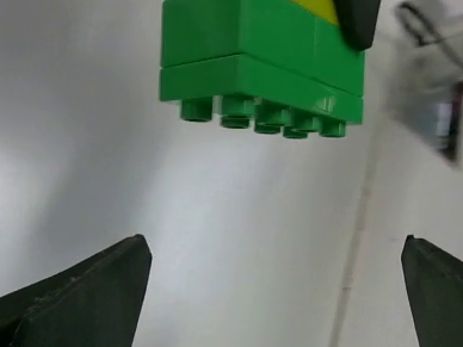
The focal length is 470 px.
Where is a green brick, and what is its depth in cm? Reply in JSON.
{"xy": [235, 17], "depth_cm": 11.6}
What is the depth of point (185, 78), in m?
0.126
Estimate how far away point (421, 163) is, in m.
0.492
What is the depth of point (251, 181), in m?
0.356
